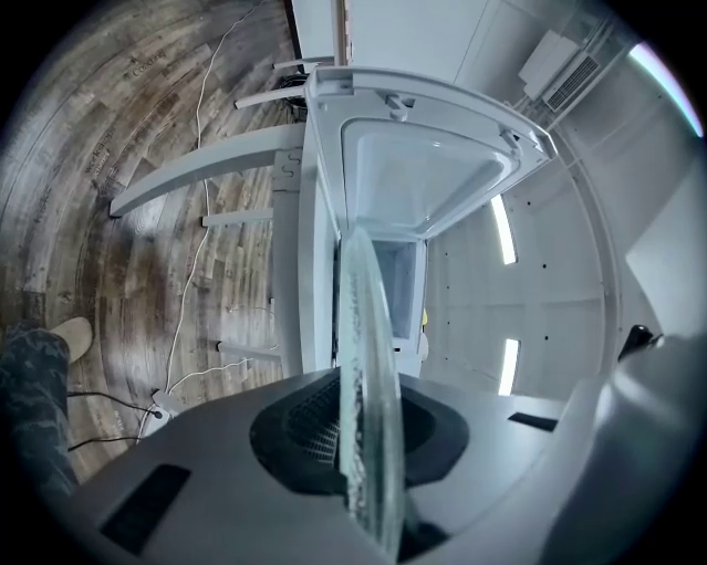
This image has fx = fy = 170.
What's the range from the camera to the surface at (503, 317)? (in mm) 2167 mm
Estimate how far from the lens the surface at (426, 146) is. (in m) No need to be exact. 0.13 m
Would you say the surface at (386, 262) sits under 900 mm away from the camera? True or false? true
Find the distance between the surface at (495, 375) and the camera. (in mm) 2054 mm
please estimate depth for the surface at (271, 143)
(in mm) 204 mm
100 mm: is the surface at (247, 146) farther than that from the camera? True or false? true
